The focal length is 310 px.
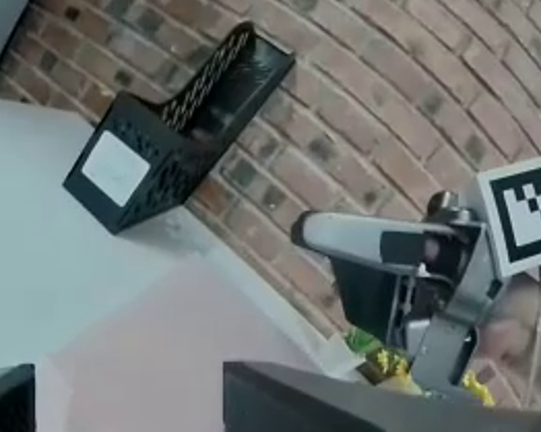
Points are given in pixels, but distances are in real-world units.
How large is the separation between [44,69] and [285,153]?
516mm

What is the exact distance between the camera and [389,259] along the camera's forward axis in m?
0.207

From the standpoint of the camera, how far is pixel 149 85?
1.662 ft

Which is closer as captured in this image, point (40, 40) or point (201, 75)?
point (201, 75)

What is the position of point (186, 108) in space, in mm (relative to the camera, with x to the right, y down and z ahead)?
(-119, -167, 458)

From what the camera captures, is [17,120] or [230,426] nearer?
[230,426]

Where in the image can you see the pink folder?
(176, 406)

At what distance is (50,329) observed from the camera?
0.525ft

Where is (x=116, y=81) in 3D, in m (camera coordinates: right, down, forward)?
(-0.266, -0.257, 0.503)

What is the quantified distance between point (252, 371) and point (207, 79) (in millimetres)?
445

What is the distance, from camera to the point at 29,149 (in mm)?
286

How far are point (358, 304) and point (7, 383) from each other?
0.239 m

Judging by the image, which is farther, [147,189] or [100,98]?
[100,98]

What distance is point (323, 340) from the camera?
0.571m

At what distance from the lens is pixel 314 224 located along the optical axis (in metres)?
0.213

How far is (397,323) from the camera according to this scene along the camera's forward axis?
0.820ft

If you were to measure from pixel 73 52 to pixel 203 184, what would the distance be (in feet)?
1.240

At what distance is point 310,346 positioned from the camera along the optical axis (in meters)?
0.514
